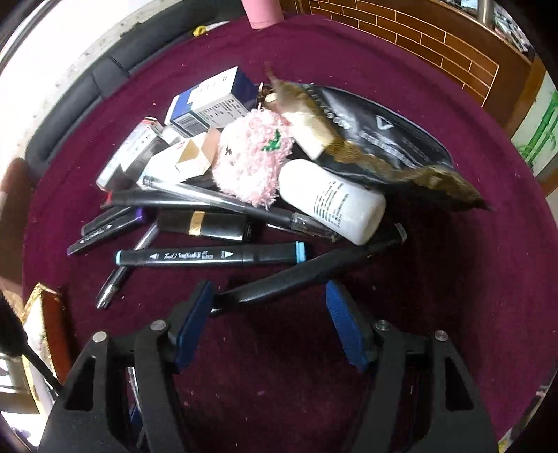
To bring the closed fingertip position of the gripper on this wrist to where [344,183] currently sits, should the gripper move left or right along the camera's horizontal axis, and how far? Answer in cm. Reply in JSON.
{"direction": "right", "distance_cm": 3.6}

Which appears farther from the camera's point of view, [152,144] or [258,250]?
[152,144]

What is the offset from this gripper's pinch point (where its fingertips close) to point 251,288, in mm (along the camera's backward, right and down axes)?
(14, -10, -4)

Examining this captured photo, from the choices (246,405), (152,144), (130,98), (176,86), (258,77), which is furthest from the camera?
(130,98)

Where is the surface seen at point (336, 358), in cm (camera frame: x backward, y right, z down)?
(-10.3, 4.0, 7.5)

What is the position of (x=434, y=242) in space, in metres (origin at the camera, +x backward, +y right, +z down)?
(-0.108, 0.108, 0.009)

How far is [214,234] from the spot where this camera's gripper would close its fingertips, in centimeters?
4.8

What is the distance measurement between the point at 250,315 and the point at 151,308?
82 mm

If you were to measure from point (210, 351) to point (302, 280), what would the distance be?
3.10 inches

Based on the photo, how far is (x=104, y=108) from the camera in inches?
12.95

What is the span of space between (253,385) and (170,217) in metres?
0.129

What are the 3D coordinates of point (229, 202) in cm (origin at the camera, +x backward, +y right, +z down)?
(-12.9, -2.4, -1.6)

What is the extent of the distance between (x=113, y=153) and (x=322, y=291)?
1.026 feet

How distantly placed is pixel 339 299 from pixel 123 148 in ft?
0.735

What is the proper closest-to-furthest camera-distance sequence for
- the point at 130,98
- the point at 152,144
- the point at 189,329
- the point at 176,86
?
the point at 189,329, the point at 152,144, the point at 176,86, the point at 130,98

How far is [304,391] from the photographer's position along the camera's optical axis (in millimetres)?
100

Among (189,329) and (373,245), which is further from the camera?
(373,245)

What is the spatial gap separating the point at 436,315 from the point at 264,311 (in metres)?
0.109

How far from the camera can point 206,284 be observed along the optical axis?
104mm

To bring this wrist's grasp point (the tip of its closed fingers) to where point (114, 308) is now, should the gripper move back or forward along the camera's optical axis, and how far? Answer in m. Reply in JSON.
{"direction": "forward", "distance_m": 0.022}

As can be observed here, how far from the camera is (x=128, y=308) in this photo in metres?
0.147

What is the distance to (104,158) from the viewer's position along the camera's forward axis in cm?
23.8

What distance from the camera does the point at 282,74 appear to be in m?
0.195

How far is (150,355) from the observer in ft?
0.176

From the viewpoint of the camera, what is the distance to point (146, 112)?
245 millimetres

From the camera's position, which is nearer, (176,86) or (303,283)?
(303,283)

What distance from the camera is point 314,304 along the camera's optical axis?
11.7 centimetres
